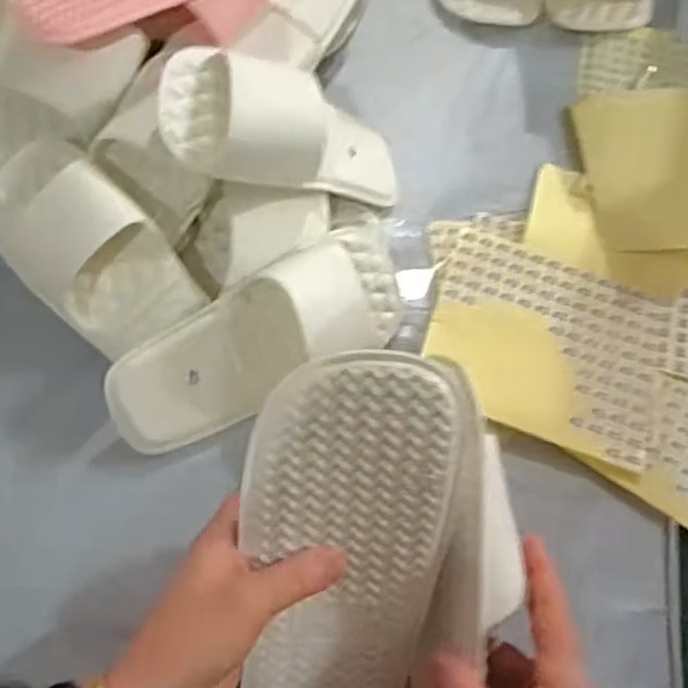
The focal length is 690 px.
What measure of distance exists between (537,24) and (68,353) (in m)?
0.555

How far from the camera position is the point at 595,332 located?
22.29 inches

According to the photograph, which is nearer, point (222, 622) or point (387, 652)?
point (222, 622)

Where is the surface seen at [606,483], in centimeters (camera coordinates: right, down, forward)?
(18.2, 9.8, 51.7)

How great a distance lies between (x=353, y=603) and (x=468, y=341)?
237 millimetres

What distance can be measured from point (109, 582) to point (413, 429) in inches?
10.08

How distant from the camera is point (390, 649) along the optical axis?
38.6cm

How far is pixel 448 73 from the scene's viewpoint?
0.695 metres

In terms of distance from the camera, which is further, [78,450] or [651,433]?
[651,433]

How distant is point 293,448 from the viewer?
1.162 ft

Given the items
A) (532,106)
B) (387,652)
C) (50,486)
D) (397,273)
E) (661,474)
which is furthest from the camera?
(532,106)

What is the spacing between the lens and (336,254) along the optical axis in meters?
0.497

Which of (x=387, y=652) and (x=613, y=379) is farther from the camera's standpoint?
(x=613, y=379)

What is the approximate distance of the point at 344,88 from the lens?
66.1 cm

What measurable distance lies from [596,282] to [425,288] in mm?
135

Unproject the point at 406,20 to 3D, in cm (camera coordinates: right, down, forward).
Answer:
(6.0, -32.6, 71.0)

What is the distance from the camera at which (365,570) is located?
0.372m

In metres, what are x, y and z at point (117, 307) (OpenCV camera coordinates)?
(-0.165, -0.027, 0.485)

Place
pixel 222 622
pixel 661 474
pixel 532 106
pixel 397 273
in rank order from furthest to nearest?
pixel 532 106 > pixel 397 273 > pixel 661 474 > pixel 222 622

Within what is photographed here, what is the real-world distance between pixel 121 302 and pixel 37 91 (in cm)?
16.0

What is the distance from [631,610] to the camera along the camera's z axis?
0.484 m

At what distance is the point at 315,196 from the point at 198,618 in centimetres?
32.9

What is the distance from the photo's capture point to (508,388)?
53.3 cm
